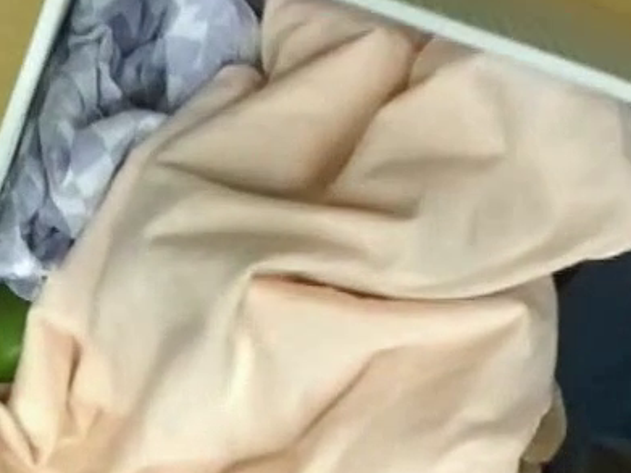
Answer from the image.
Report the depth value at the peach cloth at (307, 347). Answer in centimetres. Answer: The depth is 47.2 cm.
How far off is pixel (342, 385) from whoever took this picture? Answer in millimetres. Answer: 487 mm, roughly.
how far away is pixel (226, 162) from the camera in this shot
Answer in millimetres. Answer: Somewhere near 469 mm.
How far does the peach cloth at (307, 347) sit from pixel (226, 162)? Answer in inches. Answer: Close to 3.1 in.
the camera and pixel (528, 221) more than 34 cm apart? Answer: Yes
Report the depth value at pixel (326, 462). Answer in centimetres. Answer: The camera is 48.7 cm from pixel (326, 462).
